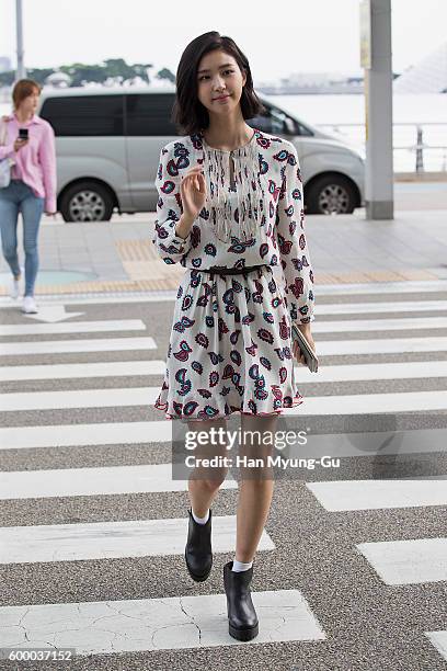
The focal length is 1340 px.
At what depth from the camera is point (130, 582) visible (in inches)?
184

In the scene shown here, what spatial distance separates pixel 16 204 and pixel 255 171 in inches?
272

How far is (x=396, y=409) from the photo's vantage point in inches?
290

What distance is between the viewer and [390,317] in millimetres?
10758

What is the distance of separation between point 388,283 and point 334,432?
230 inches

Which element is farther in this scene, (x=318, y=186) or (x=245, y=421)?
(x=318, y=186)

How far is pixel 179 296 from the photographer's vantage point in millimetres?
4184

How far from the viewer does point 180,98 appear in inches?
163

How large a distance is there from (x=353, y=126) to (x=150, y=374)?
22.9m

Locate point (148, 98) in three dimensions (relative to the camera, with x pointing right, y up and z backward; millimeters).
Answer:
(-1070, 3381, -19062)

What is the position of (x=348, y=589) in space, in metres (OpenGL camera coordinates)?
(0.43, -0.86, -4.54)

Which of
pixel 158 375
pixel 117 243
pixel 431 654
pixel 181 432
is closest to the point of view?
pixel 431 654

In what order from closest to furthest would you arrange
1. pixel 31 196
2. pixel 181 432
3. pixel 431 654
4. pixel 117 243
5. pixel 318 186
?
pixel 431 654 < pixel 181 432 < pixel 31 196 < pixel 117 243 < pixel 318 186

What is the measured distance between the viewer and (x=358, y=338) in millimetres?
9789

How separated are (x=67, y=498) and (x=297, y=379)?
9.06ft

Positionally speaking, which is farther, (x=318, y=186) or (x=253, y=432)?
(x=318, y=186)

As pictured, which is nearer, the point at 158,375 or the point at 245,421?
the point at 245,421

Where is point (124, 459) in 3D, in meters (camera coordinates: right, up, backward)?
(-0.47, -0.59, -6.38)

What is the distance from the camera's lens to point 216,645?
161 inches

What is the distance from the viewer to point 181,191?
400 centimetres

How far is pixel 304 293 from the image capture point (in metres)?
4.22

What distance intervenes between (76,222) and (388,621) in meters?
15.1

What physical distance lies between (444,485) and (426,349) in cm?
348
